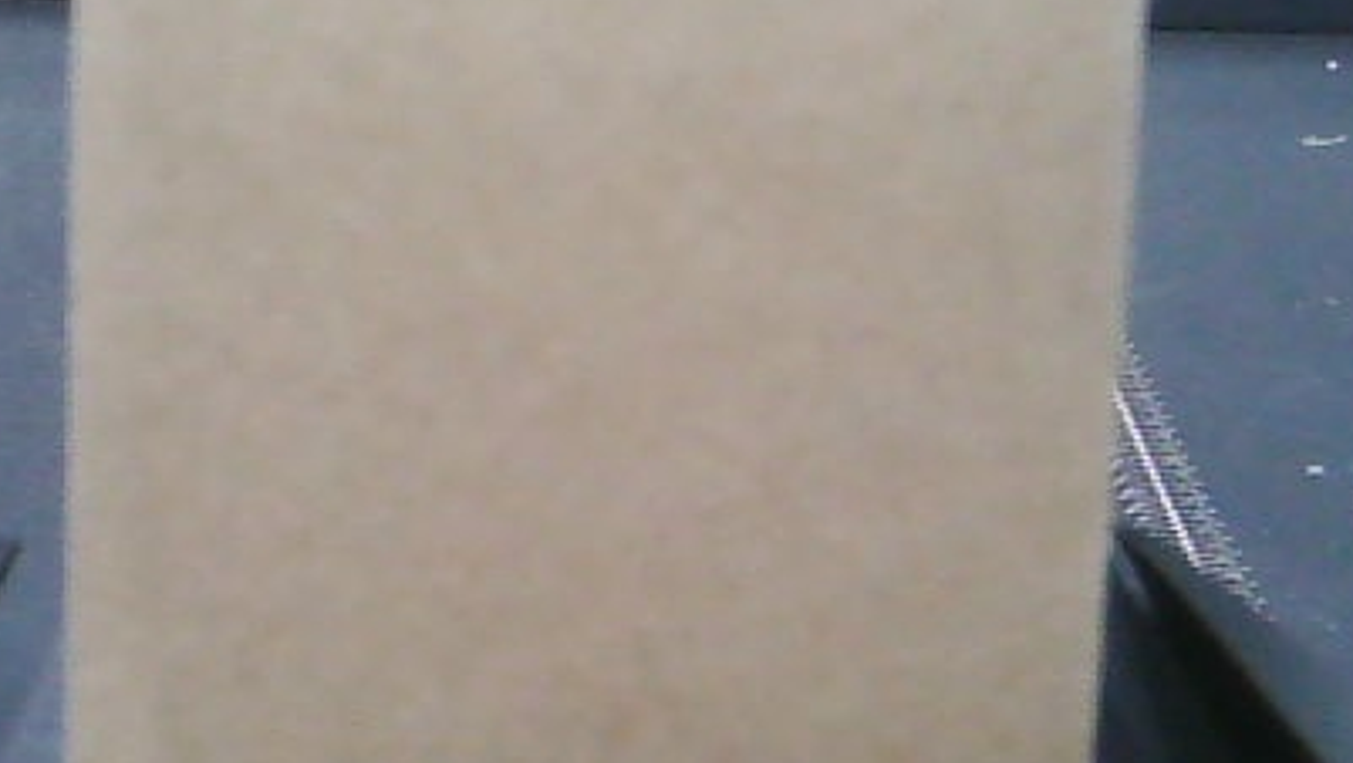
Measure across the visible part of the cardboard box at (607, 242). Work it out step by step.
Actual span ≈ 5.1 cm
Edge pixels: (72, 235), (1128, 249)
Span in the image = √((1128 - 72)² + (249 - 235)²) = 1056 px
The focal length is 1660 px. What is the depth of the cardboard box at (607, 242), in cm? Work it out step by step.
Distance = focal length × actual span / span in the image = 1660 × 5.1 / 1056 = 8.0 cm
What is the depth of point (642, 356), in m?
0.08
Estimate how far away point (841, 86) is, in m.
0.08
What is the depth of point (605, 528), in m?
0.08
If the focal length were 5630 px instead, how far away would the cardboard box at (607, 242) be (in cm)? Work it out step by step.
Distance = focal length × actual span / span in the image = 5630 × 5.1 / 1056 = 27.2 cm
